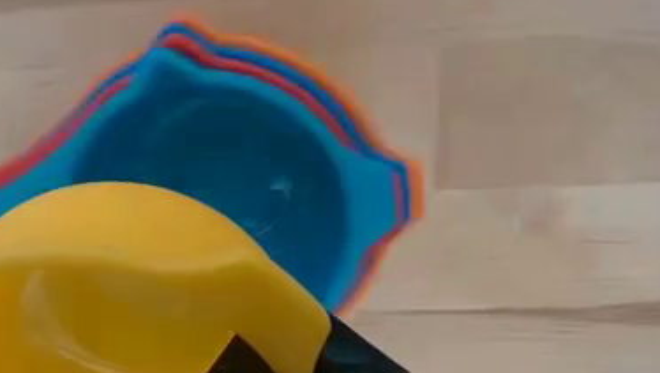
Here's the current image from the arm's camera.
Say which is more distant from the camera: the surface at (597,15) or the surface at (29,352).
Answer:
surface at (597,15)
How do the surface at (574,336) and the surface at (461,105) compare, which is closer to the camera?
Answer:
surface at (461,105)
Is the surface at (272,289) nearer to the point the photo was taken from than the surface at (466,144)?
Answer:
yes
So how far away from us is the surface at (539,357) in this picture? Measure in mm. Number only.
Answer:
220
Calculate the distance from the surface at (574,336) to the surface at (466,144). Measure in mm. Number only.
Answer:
84
